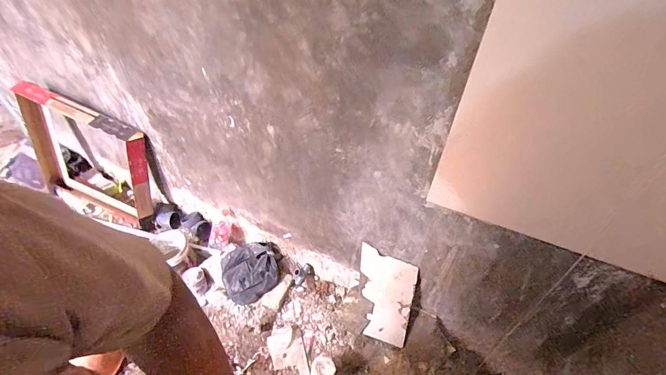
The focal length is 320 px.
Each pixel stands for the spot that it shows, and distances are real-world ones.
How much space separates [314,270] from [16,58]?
5.711ft

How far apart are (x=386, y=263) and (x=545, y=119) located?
69.1 centimetres

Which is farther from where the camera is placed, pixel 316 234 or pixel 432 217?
pixel 316 234

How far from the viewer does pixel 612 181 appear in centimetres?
70.5

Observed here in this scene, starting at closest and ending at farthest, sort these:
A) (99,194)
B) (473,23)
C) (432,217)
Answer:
(473,23), (432,217), (99,194)

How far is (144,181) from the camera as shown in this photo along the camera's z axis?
153.5 centimetres

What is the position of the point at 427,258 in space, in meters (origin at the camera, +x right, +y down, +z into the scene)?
(0.319, 0.238, 1.066)

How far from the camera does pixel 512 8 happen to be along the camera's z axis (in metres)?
0.573

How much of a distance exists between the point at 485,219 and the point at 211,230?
1.263m

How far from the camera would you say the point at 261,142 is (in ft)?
3.587

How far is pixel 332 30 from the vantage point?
74.5 cm

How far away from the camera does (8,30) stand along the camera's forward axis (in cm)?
133.2

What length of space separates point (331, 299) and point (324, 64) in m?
1.049

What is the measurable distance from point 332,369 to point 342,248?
1.442 ft

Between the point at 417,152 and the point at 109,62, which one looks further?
the point at 109,62

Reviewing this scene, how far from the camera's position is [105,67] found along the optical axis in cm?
124.0

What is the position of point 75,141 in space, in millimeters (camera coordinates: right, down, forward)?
(-1366, -242, 1683)

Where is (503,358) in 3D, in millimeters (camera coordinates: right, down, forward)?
(675, 675, 1250)

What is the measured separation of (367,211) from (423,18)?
590mm

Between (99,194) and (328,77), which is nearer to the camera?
(328,77)

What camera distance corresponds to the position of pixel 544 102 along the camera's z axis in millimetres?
680

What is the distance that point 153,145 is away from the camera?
1.390 metres

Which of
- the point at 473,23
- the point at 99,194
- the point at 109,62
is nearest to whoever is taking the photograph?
the point at 473,23
